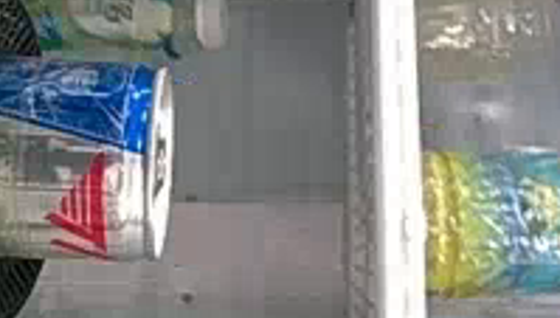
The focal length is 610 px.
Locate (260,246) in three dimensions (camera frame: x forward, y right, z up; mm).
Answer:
(546, -18, -78)

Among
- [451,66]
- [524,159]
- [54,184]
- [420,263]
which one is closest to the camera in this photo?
[54,184]

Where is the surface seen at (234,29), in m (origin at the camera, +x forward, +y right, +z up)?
(0.582, -0.044, 0.124)

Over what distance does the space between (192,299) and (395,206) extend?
14.93 inches

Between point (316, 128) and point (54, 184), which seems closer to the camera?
point (54, 184)

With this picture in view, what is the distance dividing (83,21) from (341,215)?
0.27 metres

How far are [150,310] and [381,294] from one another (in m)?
0.39

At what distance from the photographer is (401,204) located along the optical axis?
0.21 m

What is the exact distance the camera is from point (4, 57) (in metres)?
0.15

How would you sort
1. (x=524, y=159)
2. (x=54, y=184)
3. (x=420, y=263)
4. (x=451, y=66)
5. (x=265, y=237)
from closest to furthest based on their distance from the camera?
(x=54, y=184), (x=420, y=263), (x=524, y=159), (x=451, y=66), (x=265, y=237)

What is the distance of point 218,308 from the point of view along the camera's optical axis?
0.55 meters

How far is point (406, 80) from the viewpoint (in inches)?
8.42

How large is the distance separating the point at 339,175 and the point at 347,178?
0.044 feet

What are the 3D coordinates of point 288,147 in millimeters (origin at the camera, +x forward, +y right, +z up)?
(564, 7, 10)

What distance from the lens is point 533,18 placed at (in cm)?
39.4

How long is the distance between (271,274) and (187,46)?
0.22 m

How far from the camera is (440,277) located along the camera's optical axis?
0.840ft

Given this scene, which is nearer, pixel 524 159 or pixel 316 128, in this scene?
pixel 524 159

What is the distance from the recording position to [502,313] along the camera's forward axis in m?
0.54

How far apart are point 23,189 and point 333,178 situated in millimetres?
429

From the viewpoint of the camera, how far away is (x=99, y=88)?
15.0 cm

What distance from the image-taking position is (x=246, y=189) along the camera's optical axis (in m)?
0.56

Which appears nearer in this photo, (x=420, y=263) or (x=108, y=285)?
(x=420, y=263)
